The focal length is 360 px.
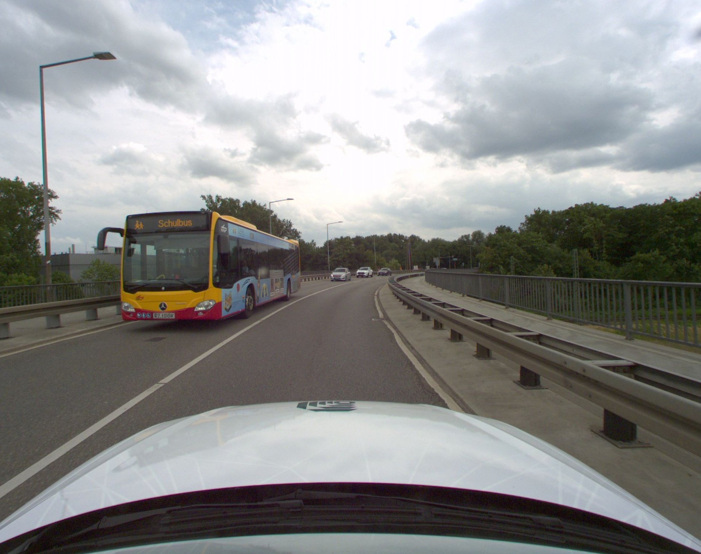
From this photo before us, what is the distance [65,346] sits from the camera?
655 centimetres

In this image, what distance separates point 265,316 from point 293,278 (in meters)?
6.71

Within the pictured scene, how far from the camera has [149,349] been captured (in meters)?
6.46

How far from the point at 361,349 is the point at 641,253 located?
334 ft

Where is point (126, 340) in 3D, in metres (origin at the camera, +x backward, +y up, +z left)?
(-7.13, -1.31, 4.70)

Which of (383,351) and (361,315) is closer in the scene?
(383,351)

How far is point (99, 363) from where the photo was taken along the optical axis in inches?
213

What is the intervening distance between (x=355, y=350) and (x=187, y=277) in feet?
16.4

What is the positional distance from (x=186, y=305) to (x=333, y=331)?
3.82m

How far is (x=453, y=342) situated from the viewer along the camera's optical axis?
675 cm

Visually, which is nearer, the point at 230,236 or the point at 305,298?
the point at 230,236

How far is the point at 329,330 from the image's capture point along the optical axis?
8.75 metres

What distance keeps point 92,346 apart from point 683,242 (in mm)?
99471

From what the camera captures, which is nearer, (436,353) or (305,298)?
(436,353)

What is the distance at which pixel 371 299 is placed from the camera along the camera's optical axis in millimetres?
17532

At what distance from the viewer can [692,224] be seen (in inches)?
3042

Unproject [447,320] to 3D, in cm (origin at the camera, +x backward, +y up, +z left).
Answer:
(-648, -74, -167)

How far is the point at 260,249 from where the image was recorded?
15.1 metres

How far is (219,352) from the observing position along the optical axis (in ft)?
20.4

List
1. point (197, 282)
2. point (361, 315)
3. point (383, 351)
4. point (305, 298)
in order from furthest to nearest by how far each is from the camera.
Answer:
point (305, 298)
point (361, 315)
point (197, 282)
point (383, 351)

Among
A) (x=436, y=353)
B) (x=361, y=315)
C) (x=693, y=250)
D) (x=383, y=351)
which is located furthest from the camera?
(x=693, y=250)

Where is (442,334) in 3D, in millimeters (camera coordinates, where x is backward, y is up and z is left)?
(-7640, -1159, -1859)

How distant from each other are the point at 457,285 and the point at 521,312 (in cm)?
685
